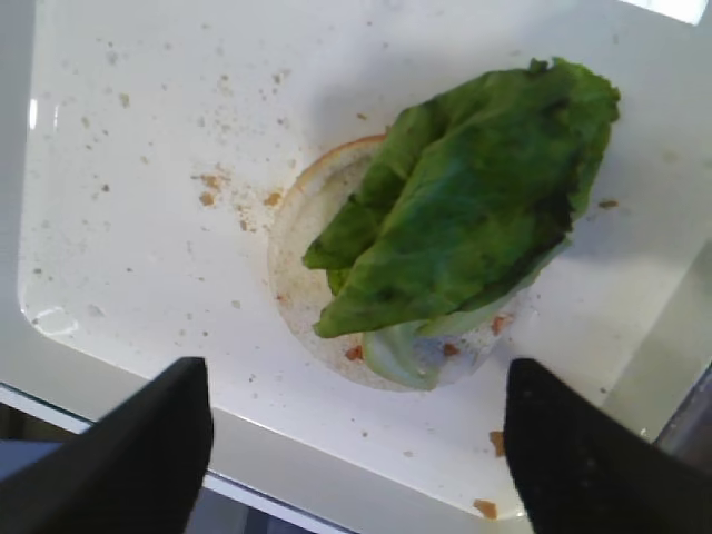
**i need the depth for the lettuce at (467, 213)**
14.8 cm.

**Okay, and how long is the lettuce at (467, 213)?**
10.4 cm.

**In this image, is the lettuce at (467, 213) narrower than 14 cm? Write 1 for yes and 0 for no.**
1

